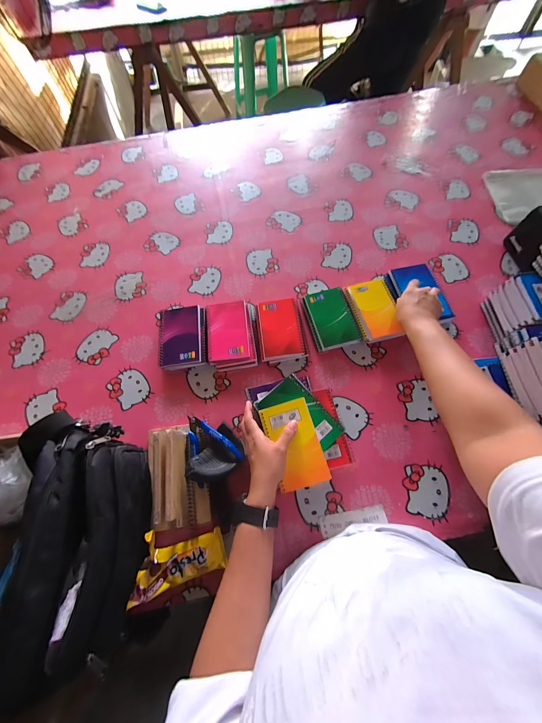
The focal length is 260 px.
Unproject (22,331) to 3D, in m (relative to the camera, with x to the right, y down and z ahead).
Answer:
(-0.554, -0.067, 0.577)

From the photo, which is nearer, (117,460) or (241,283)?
(117,460)

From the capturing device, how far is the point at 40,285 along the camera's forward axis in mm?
628

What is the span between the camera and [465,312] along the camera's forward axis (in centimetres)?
55.2

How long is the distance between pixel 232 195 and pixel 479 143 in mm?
770

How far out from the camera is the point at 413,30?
128.5 centimetres

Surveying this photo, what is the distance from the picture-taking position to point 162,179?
76.0cm

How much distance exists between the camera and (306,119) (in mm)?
872

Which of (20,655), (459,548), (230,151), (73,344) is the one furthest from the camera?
(230,151)

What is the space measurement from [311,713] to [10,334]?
785 millimetres

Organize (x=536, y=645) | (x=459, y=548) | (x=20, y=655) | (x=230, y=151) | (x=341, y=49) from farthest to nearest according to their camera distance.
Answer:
(x=341, y=49) → (x=230, y=151) → (x=459, y=548) → (x=20, y=655) → (x=536, y=645)

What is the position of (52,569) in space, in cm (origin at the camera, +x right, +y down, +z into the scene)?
(-23.8, 22.6, 28.2)

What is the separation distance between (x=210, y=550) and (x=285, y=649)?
0.239m

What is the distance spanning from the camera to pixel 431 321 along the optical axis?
42.2cm

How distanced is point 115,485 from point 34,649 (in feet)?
0.507

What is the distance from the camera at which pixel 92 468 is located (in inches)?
13.05

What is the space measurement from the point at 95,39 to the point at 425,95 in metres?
1.596

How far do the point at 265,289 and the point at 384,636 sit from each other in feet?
1.822

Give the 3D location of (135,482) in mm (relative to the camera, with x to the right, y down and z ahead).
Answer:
(-199, 177, 378)

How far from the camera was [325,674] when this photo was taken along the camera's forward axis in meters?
0.177

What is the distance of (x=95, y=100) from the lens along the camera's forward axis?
70.10 inches

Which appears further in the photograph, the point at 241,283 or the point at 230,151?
the point at 230,151
